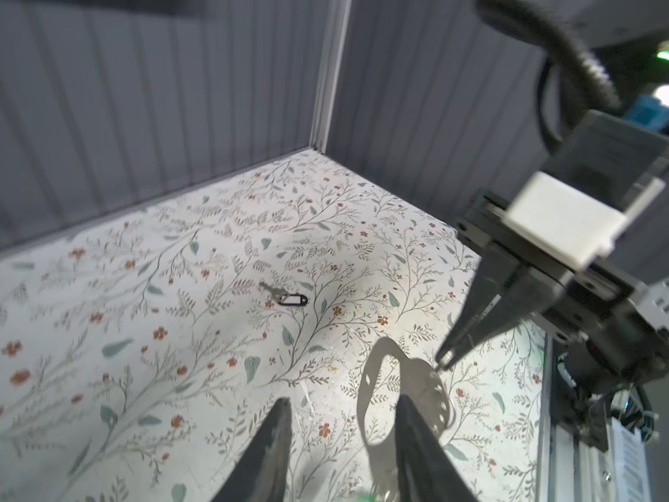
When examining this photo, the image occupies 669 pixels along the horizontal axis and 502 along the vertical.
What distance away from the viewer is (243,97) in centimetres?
62.9

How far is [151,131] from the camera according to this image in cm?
51.6

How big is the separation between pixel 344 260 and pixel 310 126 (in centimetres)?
50.9

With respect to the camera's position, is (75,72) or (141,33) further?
(141,33)

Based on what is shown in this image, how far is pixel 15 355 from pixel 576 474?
2.218ft

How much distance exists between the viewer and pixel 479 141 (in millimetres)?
656

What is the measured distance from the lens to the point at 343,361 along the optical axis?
1.285 ft

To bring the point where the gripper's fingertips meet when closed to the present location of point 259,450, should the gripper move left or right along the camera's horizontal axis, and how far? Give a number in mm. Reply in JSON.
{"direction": "left", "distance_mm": 20}

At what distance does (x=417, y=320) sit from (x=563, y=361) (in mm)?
241

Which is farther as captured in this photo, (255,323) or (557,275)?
(255,323)

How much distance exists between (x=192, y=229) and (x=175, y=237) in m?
0.032

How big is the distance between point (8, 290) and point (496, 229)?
0.556 meters

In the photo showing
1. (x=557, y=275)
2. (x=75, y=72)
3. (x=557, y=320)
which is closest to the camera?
(x=557, y=275)

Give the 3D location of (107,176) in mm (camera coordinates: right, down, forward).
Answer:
(-389, -120, 492)

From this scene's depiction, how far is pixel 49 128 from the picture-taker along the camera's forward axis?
40.5 cm

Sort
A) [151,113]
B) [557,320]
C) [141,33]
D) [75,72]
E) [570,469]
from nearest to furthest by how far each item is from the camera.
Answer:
[557,320]
[570,469]
[75,72]
[141,33]
[151,113]

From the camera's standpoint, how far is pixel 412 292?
51.3 centimetres

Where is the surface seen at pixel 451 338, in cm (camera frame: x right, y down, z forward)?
(7.4, 5.2, 17.6)

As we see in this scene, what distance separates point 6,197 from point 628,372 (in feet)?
2.865

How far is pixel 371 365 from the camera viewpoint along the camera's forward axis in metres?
0.396

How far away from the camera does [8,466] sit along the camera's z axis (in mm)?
257

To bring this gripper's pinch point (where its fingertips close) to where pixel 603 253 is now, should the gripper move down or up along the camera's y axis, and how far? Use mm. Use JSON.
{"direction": "up", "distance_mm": 50}

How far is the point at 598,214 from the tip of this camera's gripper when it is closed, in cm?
11.0

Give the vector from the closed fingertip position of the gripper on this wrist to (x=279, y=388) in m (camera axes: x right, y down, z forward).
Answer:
(-0.070, 0.107, 0.256)

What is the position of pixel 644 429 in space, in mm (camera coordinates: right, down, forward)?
(460, 247, 406)

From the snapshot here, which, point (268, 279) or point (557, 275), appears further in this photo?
point (268, 279)

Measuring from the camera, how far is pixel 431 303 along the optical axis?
50.4 centimetres
